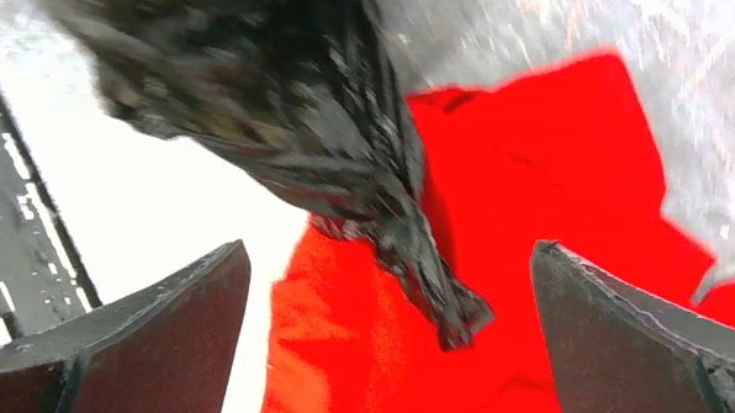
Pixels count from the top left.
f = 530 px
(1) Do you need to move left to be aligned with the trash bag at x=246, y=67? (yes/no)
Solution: Yes
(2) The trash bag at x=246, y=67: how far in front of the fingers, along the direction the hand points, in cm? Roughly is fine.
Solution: Roughly 6 cm
